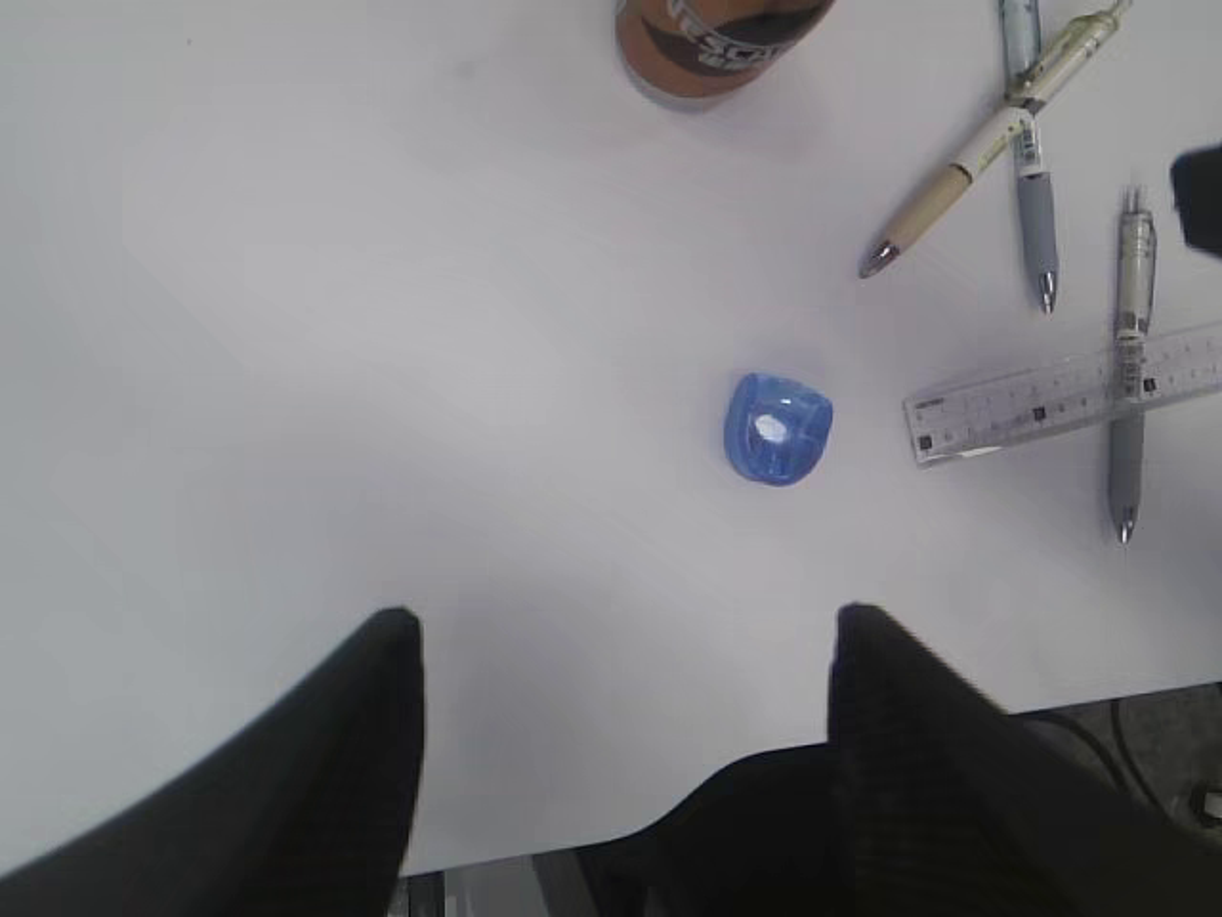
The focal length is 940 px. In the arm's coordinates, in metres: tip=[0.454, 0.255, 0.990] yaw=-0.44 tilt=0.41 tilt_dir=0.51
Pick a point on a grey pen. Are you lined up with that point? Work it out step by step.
Grey pen: at (1037, 243)
Where the gripper would land: (466, 486)
Offset right in the image ≈ 0.228 m
Offset up in the image ≈ 0.097 m
Image right, in the arm's axes = (cos(yaw), sin(yaw)) = (cos(-0.44), sin(-0.44)) = (0.905, -0.426)
Image up, in the arm's axes = (-sin(yaw), cos(yaw)) = (0.426, 0.905)
Move = offset right · image right + offset up · image up = 0.228 · (0.905, -0.426) + 0.097 · (0.426, 0.905) = (0.248, -0.009) m
Goal = tip + move = (0.454, 0.255) + (0.248, -0.009) = (0.702, 0.246) m
Distance to move = √(0.248² + (-0.009)²) = 0.248 m
Lined up (within 0.02 m)? 0.248 ≥ 0.02, so no
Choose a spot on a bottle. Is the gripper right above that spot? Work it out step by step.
Bottle: at (690, 48)
Where the gripper would land: (466, 486)
Offset right in the image ≈ 0.065 m
Offset up in the image ≈ 0.146 m
Image right, in the arm's axes = (cos(yaw), sin(yaw)) = (cos(-0.44), sin(-0.44)) = (0.905, -0.426)
Image up, in the arm's axes = (-sin(yaw), cos(yaw)) = (0.426, 0.905)
Move = offset right · image right + offset up · image up = 0.065 · (0.905, -0.426) + 0.146 · (0.426, 0.905) = (0.121, 0.104) m
Goal = tip + move = (0.454, 0.255) + (0.121, 0.104) = (0.575, 0.359) m
Distance to move = √(0.121² + 0.104²) = 0.160 m
Lined up (within 0.02 m)? 0.160 ≥ 0.02, so no
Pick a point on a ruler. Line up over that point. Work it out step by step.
Ruler: at (961, 421)
Where the gripper would land: (466, 486)
Offset right in the image ≈ 0.201 m
Offset up in the image ≈ 0.025 m
Image right, in the arm's axes = (cos(yaw), sin(yaw)) = (cos(-0.44), sin(-0.44)) = (0.905, -0.426)
Image up, in the arm's axes = (-sin(yaw), cos(yaw)) = (0.426, 0.905)
Move = offset right · image right + offset up · image up = 0.201 · (0.905, -0.426) + 0.025 · (0.426, 0.905) = (0.193, -0.063) m
Goal = tip + move = (0.454, 0.255) + (0.193, -0.063) = (0.647, 0.192) m
Distance to move = √(0.193² + (-0.063)²) = 0.203 m
Lined up before the move (within 0.02 m)? 0.203 ≥ 0.02, so no
